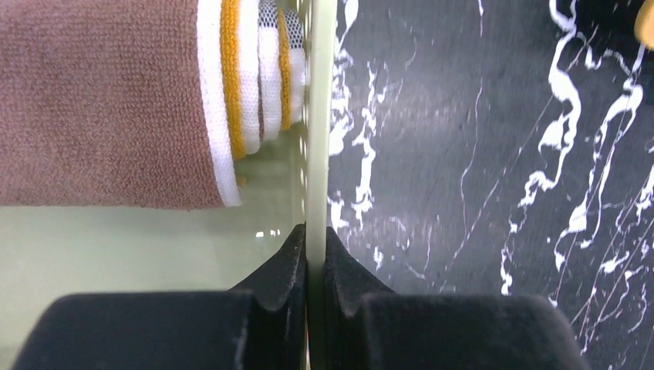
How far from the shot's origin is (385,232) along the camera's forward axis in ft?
0.635

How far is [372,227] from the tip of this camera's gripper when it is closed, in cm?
5.3

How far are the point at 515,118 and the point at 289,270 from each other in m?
0.165

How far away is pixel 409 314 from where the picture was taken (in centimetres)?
3.2

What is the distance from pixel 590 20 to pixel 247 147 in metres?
0.197

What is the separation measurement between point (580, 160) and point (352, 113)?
14.6 centimetres

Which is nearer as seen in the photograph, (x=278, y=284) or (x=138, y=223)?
(x=278, y=284)

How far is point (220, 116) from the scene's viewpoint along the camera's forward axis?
0.328 ft

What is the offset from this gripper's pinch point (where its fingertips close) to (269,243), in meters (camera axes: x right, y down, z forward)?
(-0.026, 0.011, 0.030)

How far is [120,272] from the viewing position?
17.2 cm

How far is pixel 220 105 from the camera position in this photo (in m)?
0.099

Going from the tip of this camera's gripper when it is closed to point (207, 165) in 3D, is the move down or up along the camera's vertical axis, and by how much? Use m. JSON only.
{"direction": "up", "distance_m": 0.026}

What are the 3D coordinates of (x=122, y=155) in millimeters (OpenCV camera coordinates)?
(-61, -10, 102)

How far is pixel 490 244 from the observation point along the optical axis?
20.7 cm

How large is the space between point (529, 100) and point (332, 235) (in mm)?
144

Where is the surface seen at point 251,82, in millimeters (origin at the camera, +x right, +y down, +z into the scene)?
(-21, -32, 101)

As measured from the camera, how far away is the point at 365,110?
0.173 meters

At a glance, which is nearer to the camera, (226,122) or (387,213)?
(226,122)

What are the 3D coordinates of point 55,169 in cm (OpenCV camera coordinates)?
(-8.3, -0.6, 10.2)

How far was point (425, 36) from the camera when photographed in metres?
0.167

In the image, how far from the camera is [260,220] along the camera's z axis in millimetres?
176

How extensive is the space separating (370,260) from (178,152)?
131 millimetres

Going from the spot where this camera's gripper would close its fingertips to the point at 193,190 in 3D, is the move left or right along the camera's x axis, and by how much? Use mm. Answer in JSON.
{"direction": "left", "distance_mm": 41}

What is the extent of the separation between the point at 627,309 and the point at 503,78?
0.659ft

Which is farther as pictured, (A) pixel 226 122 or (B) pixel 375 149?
(B) pixel 375 149

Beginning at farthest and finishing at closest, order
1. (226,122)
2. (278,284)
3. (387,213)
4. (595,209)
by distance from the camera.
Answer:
(595,209)
(387,213)
(226,122)
(278,284)

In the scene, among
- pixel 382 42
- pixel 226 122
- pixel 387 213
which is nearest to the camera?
pixel 226 122
